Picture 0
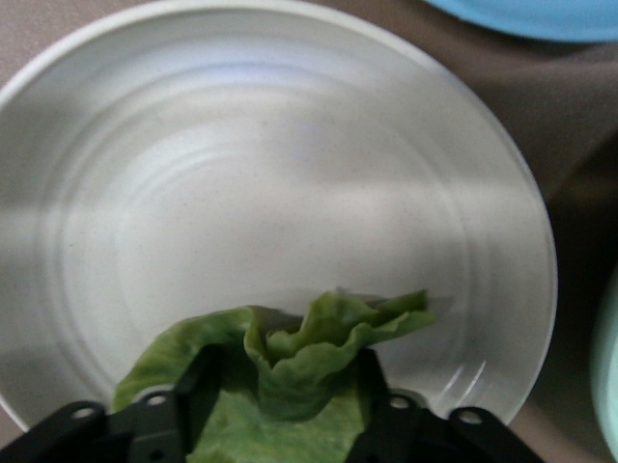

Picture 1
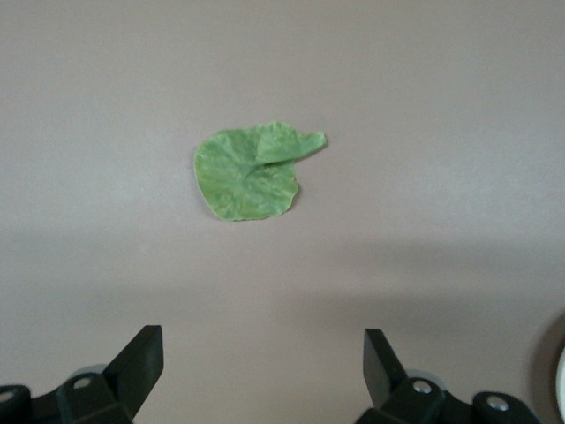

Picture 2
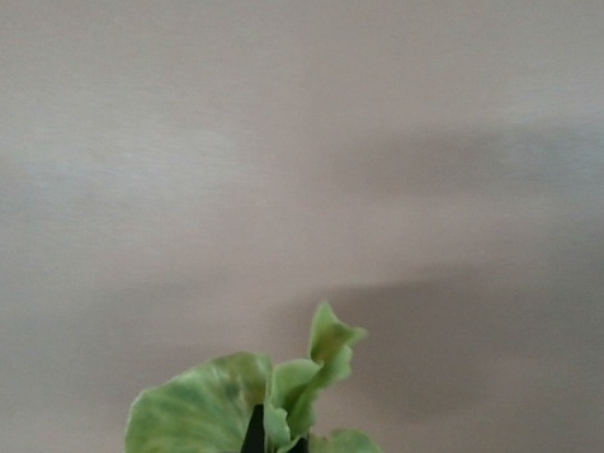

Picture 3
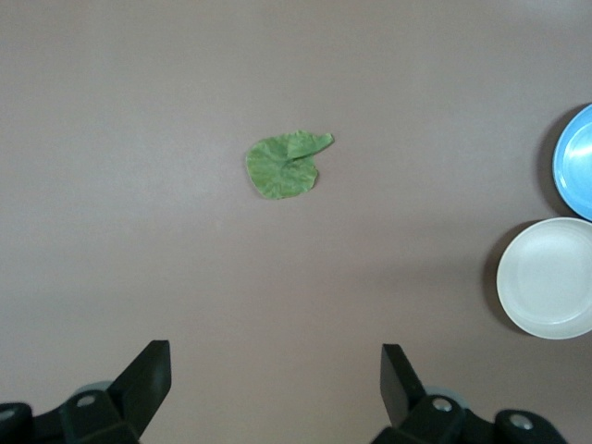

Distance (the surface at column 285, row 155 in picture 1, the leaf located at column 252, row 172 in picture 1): 4.2 centimetres
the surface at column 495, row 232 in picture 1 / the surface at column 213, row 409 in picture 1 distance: 37.2 centimetres
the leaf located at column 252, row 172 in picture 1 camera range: 37.7 centimetres
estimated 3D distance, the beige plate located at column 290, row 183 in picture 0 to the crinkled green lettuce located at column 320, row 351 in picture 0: 5.8 centimetres
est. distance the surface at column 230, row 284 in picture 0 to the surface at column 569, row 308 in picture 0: 13.3 centimetres
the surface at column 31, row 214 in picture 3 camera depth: 61.3 centimetres
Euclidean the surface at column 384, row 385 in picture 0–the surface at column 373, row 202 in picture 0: 6.3 centimetres
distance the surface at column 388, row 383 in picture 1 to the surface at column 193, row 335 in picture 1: 31.2 centimetres
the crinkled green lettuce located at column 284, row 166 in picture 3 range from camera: 59.0 centimetres
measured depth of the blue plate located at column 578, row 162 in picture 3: 56.7 centimetres
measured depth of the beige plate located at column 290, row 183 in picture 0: 12.8 centimetres
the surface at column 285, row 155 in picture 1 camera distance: 36.9 centimetres
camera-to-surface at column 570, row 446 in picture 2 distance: 27.5 centimetres
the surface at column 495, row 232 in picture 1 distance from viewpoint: 37.5 centimetres
